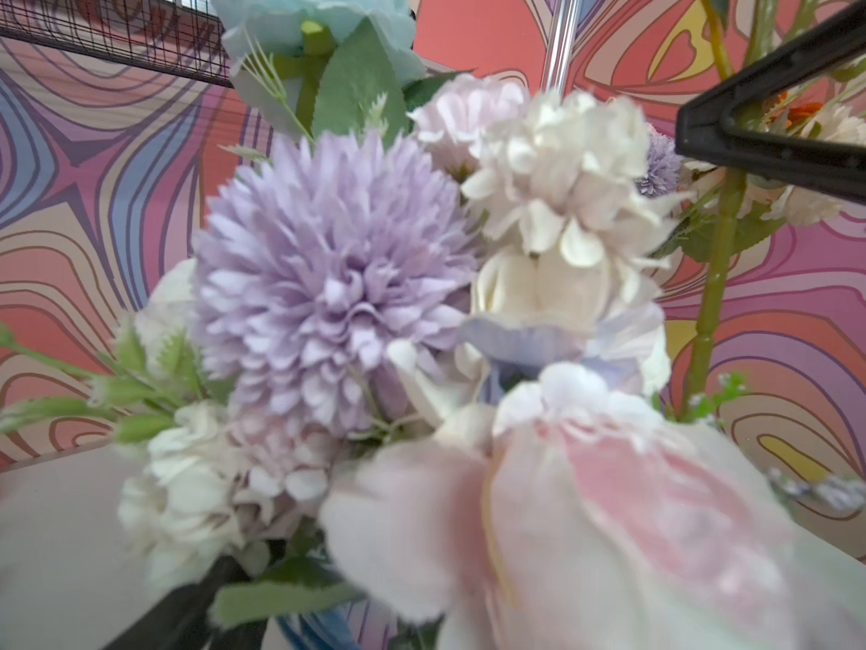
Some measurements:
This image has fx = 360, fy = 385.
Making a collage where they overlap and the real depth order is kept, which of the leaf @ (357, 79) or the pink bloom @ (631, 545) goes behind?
the leaf

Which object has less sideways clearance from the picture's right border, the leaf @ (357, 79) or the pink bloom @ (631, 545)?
the pink bloom

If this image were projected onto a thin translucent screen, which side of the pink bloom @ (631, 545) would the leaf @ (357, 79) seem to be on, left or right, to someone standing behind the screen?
right

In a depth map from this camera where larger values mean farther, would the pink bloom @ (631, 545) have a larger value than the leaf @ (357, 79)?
no

